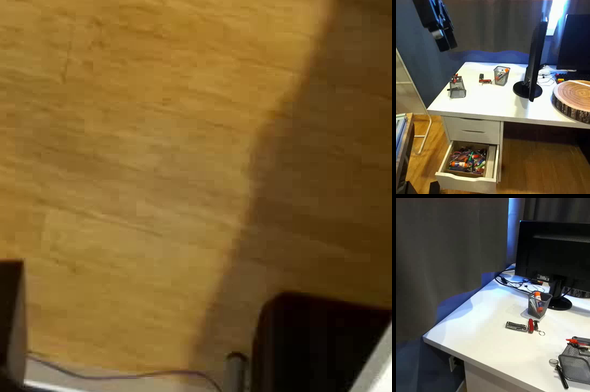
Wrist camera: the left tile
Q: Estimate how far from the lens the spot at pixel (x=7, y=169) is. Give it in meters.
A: 1.60 meters
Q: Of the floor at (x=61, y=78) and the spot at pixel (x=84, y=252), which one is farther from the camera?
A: the spot at pixel (x=84, y=252)
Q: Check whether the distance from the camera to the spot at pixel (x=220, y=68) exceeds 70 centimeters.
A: yep
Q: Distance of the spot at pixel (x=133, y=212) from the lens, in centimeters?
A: 164 centimeters
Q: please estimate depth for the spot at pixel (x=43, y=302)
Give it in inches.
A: 71 inches
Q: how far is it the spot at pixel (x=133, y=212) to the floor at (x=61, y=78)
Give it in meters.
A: 0.33 meters
